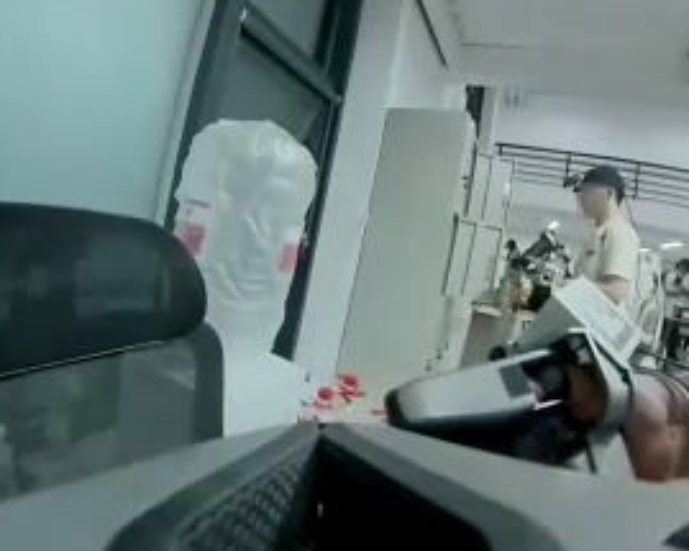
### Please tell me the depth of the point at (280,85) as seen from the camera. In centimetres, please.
Roughly 160.8cm.

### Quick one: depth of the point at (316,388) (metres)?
It's 1.672m away.

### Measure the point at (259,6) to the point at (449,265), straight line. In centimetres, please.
157.1cm

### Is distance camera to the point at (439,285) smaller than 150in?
yes

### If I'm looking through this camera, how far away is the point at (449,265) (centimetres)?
I'd say 203.3cm.

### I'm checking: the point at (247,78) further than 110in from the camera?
no

